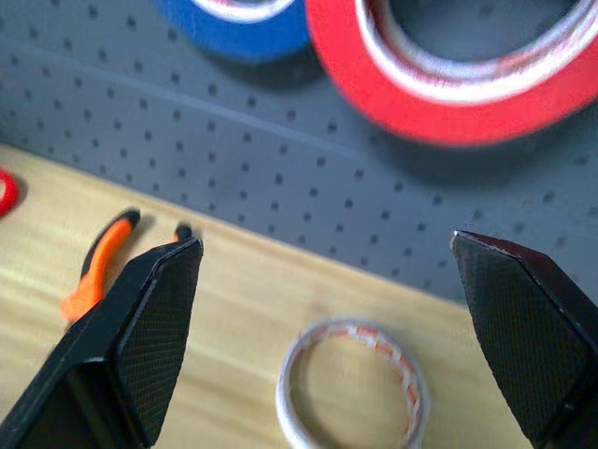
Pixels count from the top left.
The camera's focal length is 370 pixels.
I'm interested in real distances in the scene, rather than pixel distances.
[request] Work out how far pixel <567, 361> is from pixel <351, 352>.
[reply] 18.5 cm.
[request] how far behind pixel <567, 361>, depth-wise, is pixel <15, 76>?
[reply] 20.8 cm.
[request] Report the point-to-point distance between pixel <80, 195> and pixel <255, 307>.
[reply] 17.2 cm.
[request] Give me the range from the camera to pixel <80, 195>.
[reply] 29.5 cm.
[request] Is pixel <351, 352> less than 11 cm away from where the picture was taken? Write 1 for yes and 0 for no.
[reply] 0
[request] Checking: how far is pixel <242, 294> from my camera right now?
[reply] 25.5 cm.
